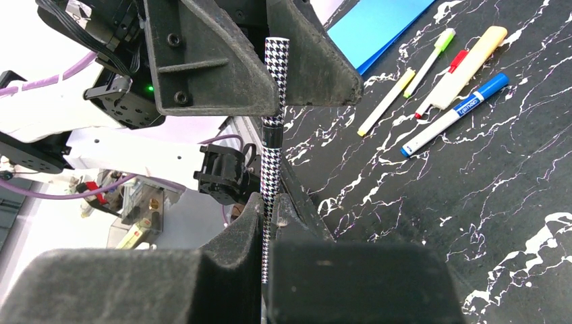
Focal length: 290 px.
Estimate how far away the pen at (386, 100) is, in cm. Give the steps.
True size ≈ 12.2 cm
Edge pixels: (359, 134), (412, 70)
Size in the image = √((412 − 359)² + (134 − 70)²) = 83 px
Distance from the camera = focal length × true size ÷ size in the image = 290 × 12.2 ÷ 83 = 42.6 cm
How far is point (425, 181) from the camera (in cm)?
36.5
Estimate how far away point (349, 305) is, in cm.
3.0
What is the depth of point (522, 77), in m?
0.335
